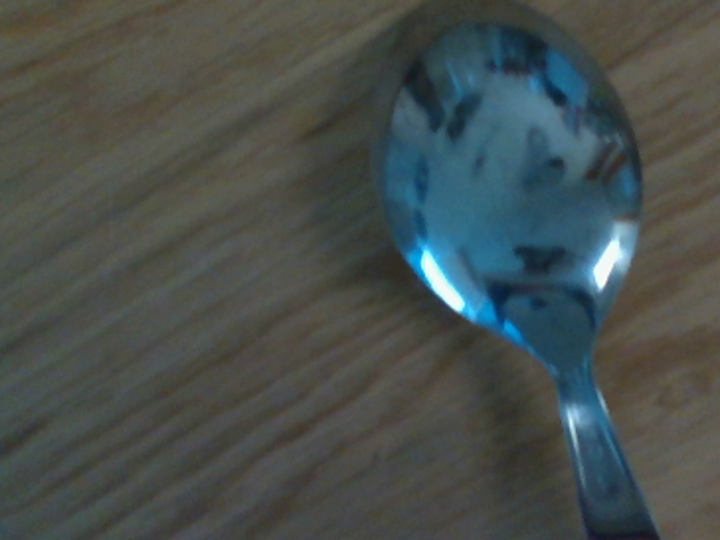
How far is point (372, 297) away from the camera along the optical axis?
0.20 metres

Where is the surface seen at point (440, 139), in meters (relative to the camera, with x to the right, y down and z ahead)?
(0.012, -0.020, 0.186)

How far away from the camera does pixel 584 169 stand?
0.18 metres

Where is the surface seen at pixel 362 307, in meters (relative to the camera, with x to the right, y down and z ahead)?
(0.001, 0.006, 0.204)

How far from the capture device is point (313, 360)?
20.4 centimetres

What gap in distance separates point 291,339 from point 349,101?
4.2 centimetres

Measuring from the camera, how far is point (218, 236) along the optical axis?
20.7cm

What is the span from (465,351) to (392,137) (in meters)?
0.04

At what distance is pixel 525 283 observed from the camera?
0.18 m

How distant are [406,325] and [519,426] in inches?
0.99

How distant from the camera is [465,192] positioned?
0.18 meters

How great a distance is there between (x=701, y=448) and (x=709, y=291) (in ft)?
0.09

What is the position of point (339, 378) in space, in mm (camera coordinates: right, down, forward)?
(-4, 18, 204)

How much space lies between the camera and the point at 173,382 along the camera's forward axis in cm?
20.6

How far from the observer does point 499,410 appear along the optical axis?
202 mm

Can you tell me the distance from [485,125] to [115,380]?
77 mm

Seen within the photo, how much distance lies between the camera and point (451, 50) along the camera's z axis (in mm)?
188
